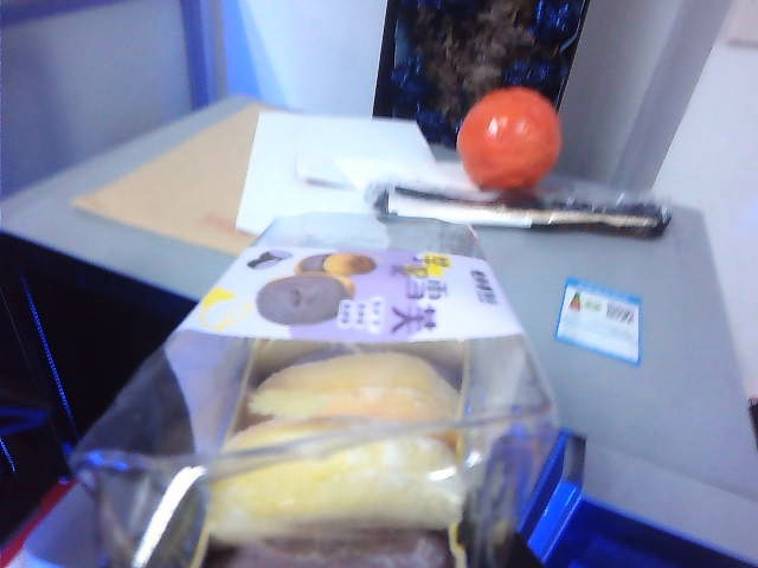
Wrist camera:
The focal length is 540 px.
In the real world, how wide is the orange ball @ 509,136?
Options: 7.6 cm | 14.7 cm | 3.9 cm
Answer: 7.6 cm
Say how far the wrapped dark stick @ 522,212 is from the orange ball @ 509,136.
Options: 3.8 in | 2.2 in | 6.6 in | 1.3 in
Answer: 2.2 in
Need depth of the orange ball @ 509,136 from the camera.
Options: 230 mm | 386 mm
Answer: 386 mm
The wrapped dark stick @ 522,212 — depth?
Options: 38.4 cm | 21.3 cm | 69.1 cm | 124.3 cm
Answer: 38.4 cm
